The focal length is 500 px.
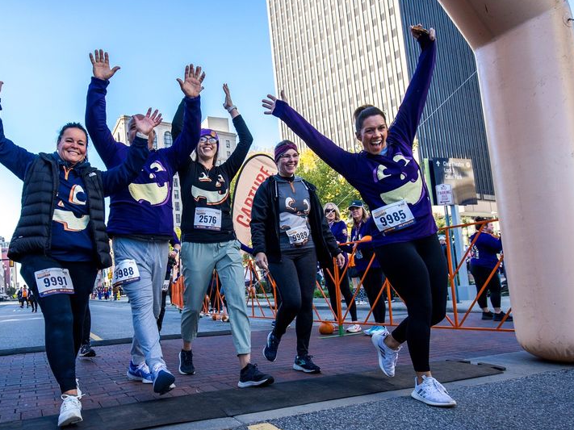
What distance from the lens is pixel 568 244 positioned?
14.1 ft

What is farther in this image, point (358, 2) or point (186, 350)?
point (358, 2)

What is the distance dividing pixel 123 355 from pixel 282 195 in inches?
107

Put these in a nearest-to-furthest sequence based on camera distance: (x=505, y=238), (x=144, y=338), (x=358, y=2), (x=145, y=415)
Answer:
(x=145, y=415) → (x=144, y=338) → (x=505, y=238) → (x=358, y=2)

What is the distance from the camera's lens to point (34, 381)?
3.89 metres

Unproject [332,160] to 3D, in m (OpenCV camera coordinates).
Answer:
(0.31, -0.39, 3.70)

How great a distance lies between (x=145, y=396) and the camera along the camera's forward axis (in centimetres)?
324

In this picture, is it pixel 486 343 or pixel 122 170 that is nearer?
pixel 122 170

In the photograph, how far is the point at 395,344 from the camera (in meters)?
3.74

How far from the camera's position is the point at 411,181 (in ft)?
11.8

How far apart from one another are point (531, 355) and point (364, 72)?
82617 mm

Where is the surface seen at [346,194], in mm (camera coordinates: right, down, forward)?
(4070, -1355, 36545)

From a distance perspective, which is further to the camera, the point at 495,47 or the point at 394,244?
the point at 495,47

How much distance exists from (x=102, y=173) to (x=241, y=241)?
17.6 feet

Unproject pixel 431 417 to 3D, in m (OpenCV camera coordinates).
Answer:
(0.76, 1.10, 2.75)

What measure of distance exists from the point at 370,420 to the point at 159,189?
7.34 ft

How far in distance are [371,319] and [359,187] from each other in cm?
848

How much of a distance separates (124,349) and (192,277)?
276 cm

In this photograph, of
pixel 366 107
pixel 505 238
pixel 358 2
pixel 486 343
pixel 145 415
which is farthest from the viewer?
pixel 358 2

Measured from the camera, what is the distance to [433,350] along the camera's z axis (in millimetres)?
5514

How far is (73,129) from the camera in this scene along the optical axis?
3286 mm

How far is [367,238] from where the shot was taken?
722 cm

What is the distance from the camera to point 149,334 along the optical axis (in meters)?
3.22
